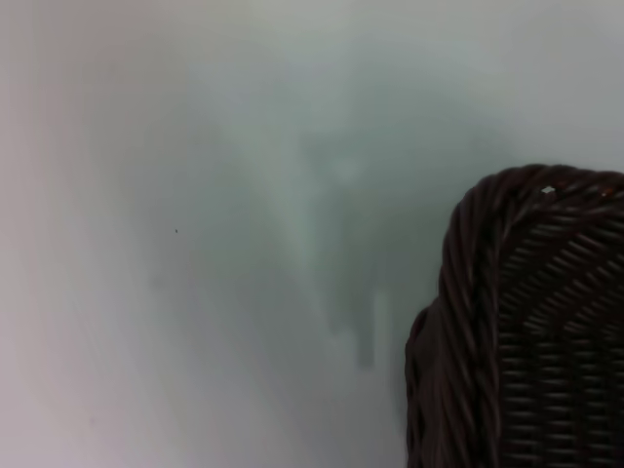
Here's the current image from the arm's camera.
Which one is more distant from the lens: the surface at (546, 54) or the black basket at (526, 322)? The surface at (546, 54)
